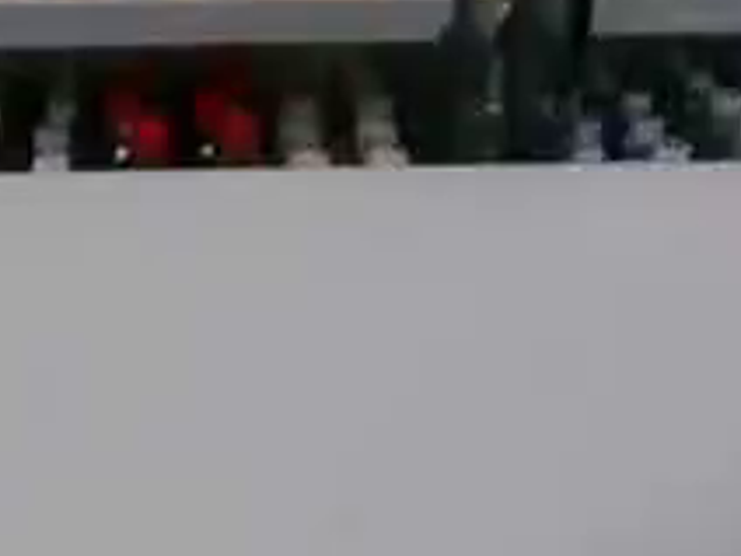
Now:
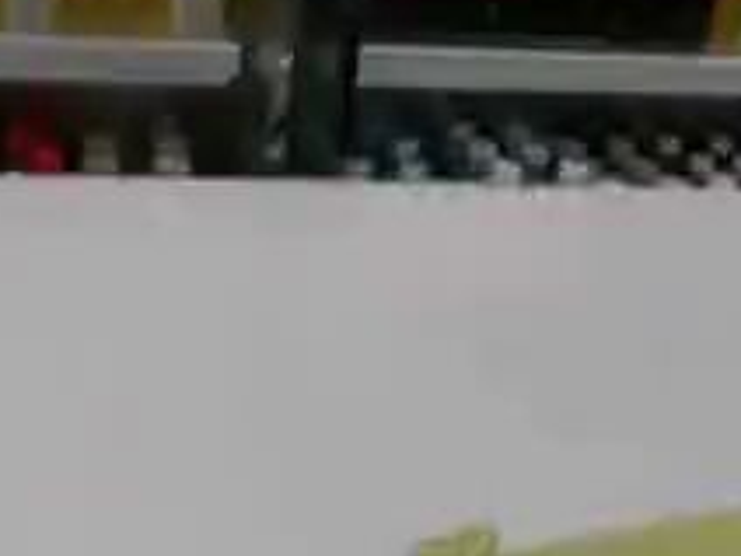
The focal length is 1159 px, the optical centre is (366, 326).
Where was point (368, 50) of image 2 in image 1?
out of view
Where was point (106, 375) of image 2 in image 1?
[318, 455]
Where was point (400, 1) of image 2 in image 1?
out of view
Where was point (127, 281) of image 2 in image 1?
[341, 309]
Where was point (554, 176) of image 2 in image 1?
out of view
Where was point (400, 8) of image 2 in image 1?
out of view
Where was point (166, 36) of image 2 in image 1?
out of view
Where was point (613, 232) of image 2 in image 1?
out of view
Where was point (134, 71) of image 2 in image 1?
[335, 28]
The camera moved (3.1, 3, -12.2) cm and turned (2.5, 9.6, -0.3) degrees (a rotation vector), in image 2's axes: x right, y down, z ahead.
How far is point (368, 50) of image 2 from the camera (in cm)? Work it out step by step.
In image 1: out of view, so can't triangulate
Depth by eye ≈ 110.6 cm
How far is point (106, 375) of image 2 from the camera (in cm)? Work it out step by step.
In image 1: (318, 455)
Lens distortion: small
Corrected for the turn = (318, 455) rotated by (-2.5, -9.6, 0.3) degrees = (119, 509)
Shift in y = 509 − 375 = 134 px
Pixels from centre = 509 − 326 = 183 px
Depth = (focal length × move down − pixels from centre × move ahead) / shift = (1159 × 3 − 183 × (-12.2)) / 134 = (3477 − (-2232.6)) / 134 = 5709.6 / 134 = 42.6 cm
